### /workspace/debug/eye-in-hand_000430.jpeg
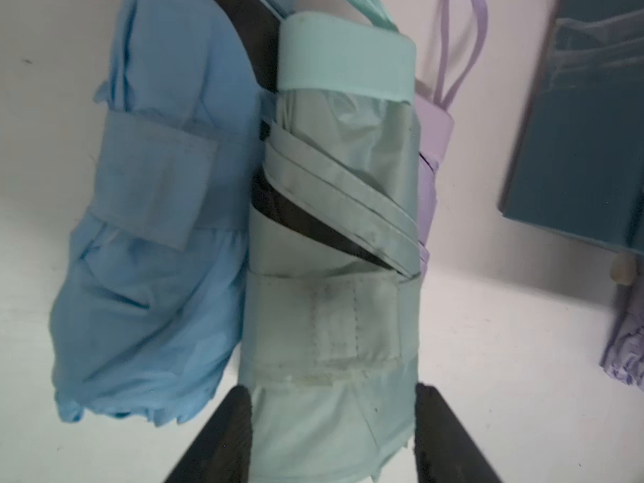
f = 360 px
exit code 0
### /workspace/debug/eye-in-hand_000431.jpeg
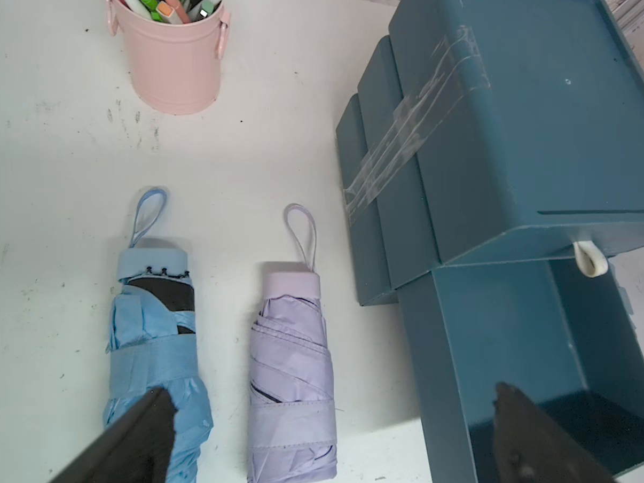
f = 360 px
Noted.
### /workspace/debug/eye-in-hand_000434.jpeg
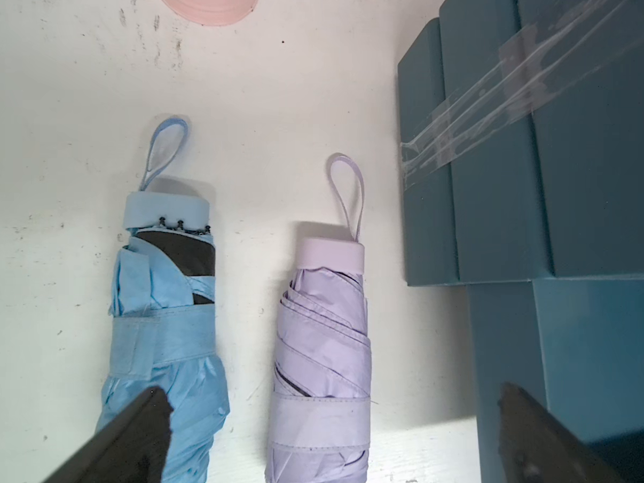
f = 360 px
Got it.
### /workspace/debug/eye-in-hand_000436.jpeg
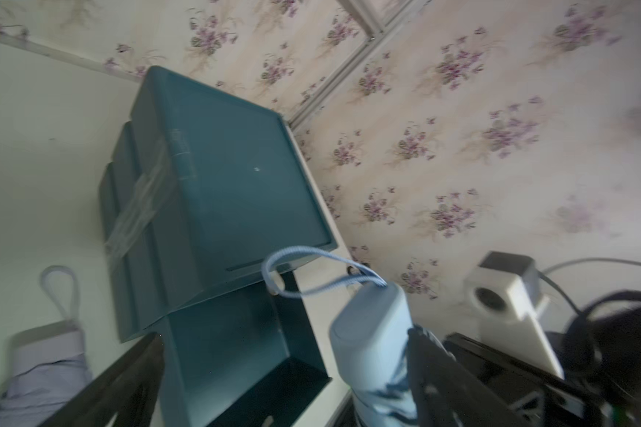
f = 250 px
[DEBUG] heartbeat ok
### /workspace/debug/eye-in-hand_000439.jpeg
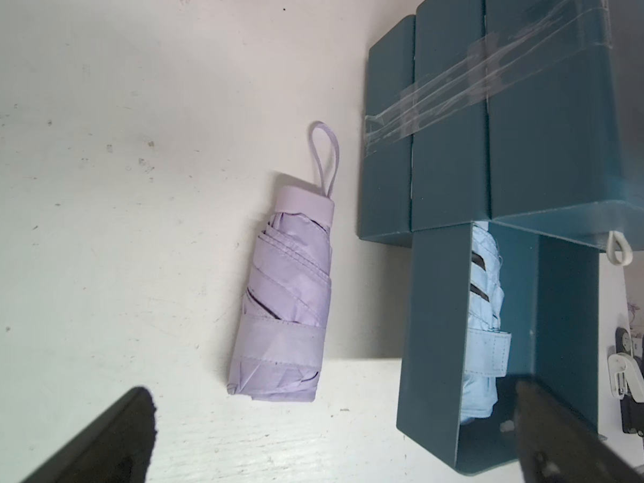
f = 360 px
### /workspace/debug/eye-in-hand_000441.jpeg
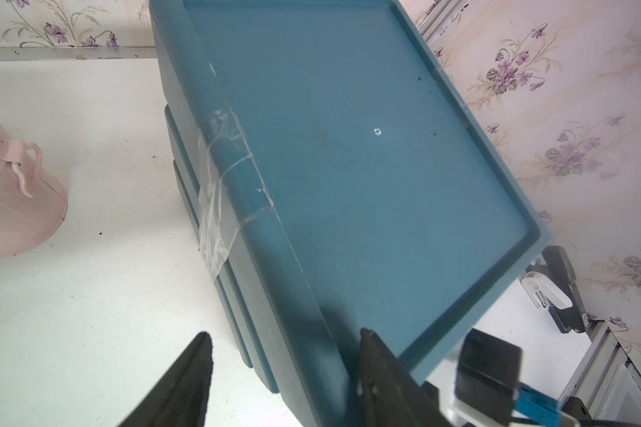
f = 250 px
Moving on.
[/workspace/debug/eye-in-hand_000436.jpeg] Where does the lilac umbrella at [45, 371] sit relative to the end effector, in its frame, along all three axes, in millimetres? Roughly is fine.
left by 232 / down by 150 / forward by 79
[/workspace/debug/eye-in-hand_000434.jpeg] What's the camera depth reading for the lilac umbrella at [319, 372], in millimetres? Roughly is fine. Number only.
248
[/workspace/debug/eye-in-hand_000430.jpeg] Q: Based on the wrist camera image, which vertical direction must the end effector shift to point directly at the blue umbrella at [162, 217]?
up
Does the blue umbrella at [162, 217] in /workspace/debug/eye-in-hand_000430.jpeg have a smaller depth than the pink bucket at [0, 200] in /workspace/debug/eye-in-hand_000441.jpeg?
Yes.
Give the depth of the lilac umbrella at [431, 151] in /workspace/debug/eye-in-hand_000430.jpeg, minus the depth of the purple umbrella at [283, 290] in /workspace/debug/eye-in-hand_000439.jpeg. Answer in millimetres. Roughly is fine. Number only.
-101
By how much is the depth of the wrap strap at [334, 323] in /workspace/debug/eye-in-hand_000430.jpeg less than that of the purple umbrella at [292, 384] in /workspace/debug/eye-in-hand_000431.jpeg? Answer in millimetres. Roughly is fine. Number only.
178
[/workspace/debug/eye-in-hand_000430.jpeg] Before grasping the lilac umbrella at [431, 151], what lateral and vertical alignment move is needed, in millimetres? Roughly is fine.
right by 45 / up by 28
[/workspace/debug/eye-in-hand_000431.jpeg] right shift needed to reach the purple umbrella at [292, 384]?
No.
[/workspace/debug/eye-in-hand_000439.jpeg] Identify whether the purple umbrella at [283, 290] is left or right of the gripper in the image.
left
